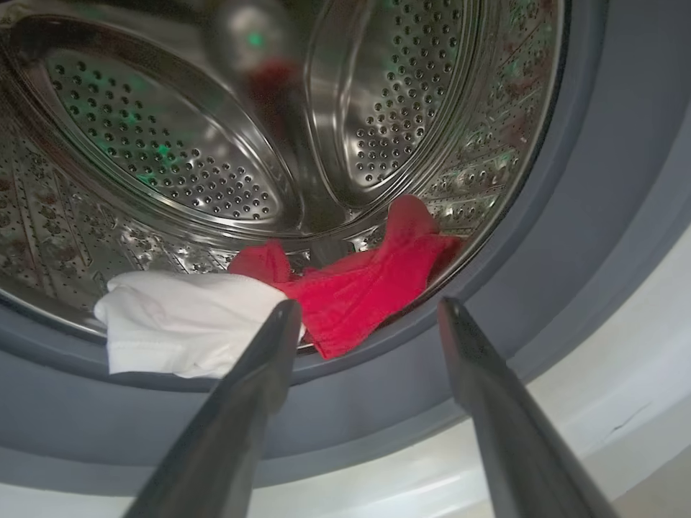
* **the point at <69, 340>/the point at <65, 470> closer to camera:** The point at <65, 470>.
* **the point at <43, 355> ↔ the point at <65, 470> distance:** 6.3 cm.
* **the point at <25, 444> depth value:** 17.1 cm.
